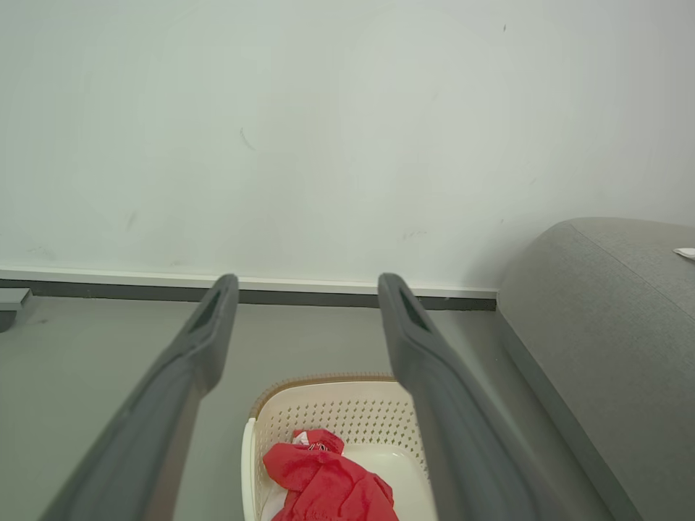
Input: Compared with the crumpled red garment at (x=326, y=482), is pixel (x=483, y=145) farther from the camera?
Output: yes
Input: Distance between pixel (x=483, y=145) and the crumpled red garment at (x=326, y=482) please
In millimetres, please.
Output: 624
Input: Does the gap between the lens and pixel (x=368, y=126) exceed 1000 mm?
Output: no
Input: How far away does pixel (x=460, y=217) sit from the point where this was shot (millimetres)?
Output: 762
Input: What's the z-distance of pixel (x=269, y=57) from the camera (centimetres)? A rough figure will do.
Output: 53
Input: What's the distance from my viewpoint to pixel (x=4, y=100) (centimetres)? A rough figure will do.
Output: 46
